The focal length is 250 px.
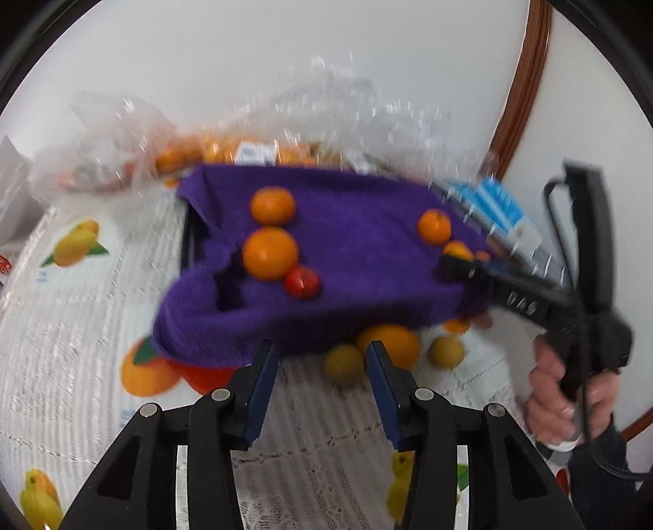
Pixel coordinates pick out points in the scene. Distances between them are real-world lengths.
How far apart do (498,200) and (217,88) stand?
0.523m

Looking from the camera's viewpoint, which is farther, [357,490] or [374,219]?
[374,219]

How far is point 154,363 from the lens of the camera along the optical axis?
12.0cm

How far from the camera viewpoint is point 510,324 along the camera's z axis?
8.94 inches

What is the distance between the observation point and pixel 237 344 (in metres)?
0.123

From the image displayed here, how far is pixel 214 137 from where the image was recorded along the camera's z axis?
30.3 cm

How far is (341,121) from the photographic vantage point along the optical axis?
363 millimetres

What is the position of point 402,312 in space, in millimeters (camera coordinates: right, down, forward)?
(53, 20, 162)

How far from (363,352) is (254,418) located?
0.281 feet

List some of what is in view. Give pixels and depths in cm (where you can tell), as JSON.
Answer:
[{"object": "tablecloth", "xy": [82, 318]}, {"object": "red fruit", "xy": [302, 281], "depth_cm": 16.5}]

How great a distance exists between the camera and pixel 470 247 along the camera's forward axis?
0.273 m

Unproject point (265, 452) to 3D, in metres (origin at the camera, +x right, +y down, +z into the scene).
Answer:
(-0.030, 0.088, 0.106)

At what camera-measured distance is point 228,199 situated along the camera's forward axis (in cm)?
23.7

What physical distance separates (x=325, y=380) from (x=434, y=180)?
34.2cm

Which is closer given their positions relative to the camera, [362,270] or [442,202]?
[362,270]

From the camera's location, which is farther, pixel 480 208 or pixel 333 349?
pixel 480 208

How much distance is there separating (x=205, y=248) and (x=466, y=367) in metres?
0.229

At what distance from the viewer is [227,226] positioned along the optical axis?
212 mm
